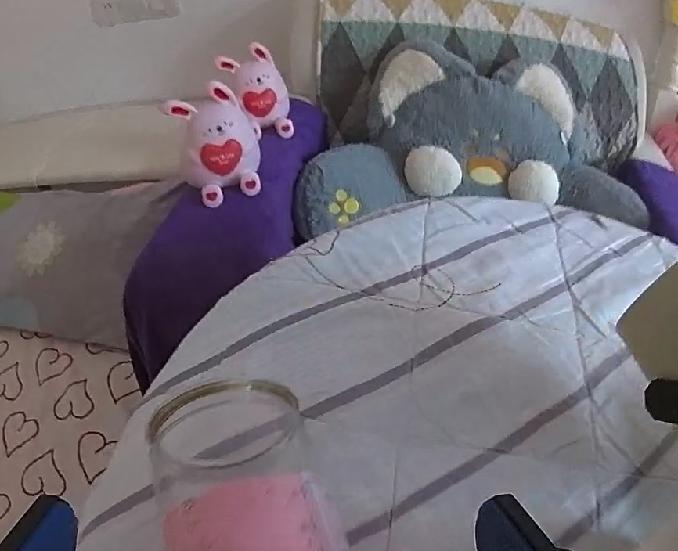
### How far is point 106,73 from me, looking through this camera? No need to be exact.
~122 centimeters

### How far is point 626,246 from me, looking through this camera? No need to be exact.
~36 centimeters

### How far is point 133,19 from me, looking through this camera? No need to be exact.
~109 centimeters

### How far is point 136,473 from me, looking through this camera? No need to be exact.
~21 centimeters

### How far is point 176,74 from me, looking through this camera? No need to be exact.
~120 centimeters

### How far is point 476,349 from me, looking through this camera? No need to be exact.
~27 centimeters

